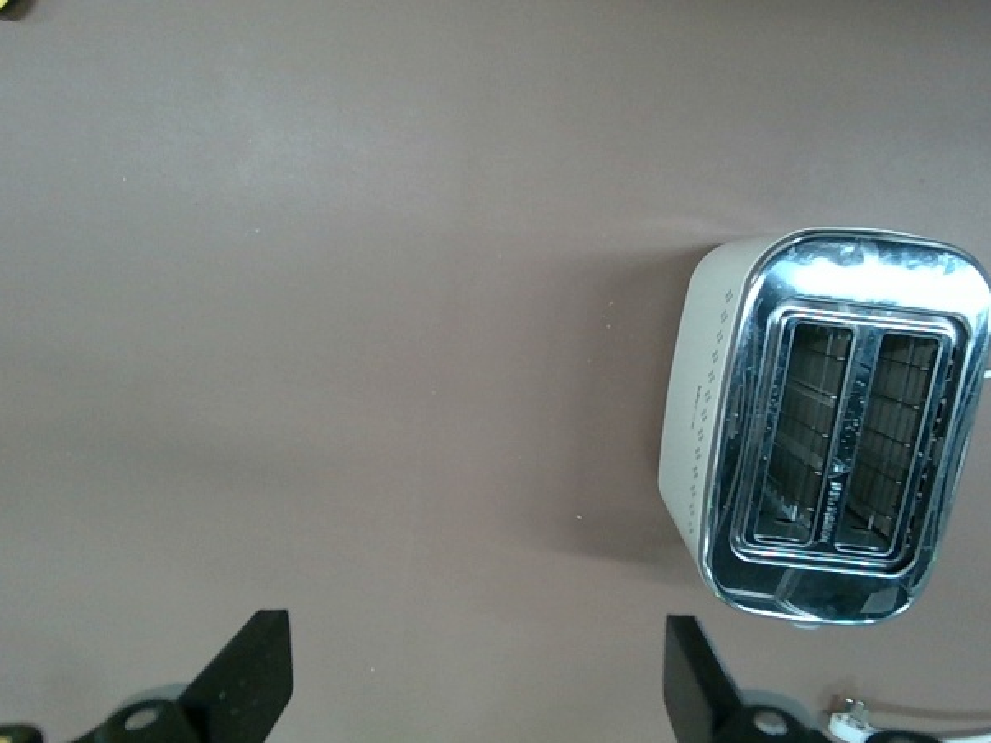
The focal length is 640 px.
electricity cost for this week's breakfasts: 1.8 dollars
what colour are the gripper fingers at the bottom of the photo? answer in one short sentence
the gripper fingers are black.
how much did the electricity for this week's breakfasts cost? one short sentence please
it cost 1.8 dollars.
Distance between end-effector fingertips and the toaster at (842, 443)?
roughly 308 mm
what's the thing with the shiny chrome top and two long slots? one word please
toaster
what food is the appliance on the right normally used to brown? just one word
bread
